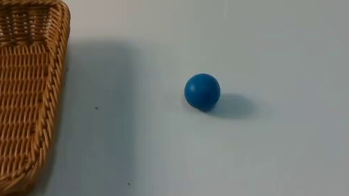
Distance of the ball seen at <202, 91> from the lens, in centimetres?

50.1 centimetres.

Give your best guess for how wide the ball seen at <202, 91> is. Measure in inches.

1.7 inches.

